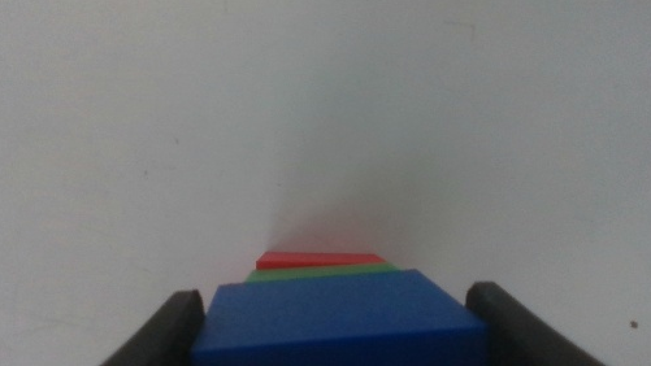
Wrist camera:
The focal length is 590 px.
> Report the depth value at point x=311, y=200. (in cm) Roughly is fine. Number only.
27
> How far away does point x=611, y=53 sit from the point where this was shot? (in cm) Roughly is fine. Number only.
28
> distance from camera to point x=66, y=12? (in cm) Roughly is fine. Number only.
27
